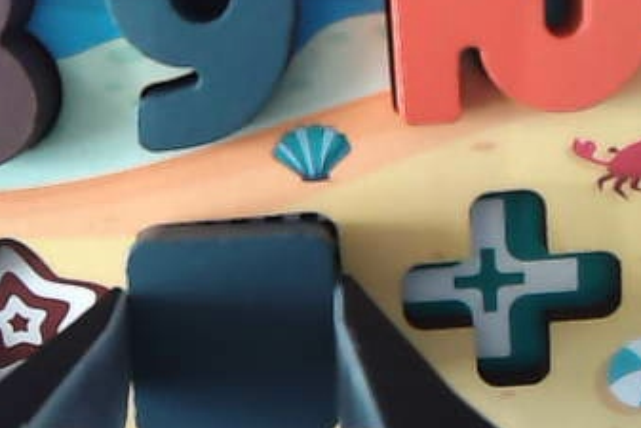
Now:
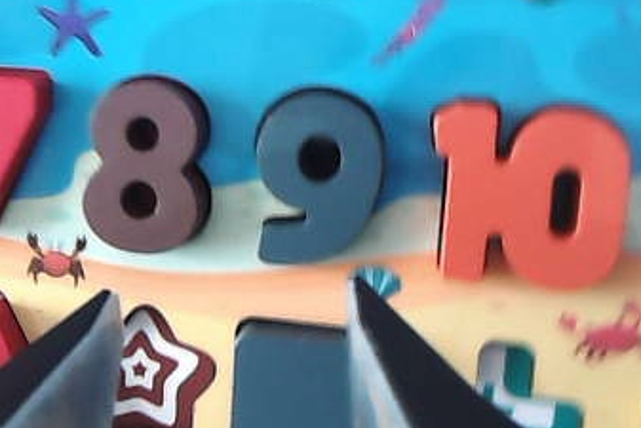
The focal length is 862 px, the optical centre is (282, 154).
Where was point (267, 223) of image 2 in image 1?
[144, 96]
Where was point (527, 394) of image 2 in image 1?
[541, 254]
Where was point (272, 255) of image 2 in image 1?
[160, 141]
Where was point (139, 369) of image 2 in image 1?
[19, 323]
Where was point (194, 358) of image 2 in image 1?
[90, 294]
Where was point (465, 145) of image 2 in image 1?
out of view
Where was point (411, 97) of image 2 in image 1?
out of view
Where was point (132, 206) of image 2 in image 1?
out of view
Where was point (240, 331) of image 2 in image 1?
[136, 252]
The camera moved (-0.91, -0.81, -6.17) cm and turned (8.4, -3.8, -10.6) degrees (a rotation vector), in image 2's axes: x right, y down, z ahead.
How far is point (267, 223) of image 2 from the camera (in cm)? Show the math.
Match in image 1: (144, 96)
Lens distortion: small
Without the rotation = (144, 96) rotated by (-8.4, 3.8, 10.6) degrees = (203, 203)
Shift in x = 203 − 267 = -64 px
Pixels from centre = 203 − 282 = -79 px
Depth = (focal length × move right − pixels from centre × move ahead) / shift = (862 × (-0.91) − (-79) × (-6.17)) / (-64) = (-784.42 − 487.43) / (-64) = -1271.85 / (-64) = 19.9 cm
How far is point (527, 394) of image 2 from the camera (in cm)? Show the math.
Match in image 1: (541, 254)
Lens distortion: small
Without the rotation = (541, 254) rotated by (-8.4, 3.8, 10.6) degrees = (578, 443)
Shift in x = 578 − 527 = 51 px
Pixels from centre = 578 − 282 = 296 px
Depth = (focal length × move right − pixels from centre × move ahead) / shift = (862 × (-0.91) − 296 × (-6.17)) / 51 = (-784.42 − (-1826.32)) / 51 = 1041.9 / 51 = 20.4 cm
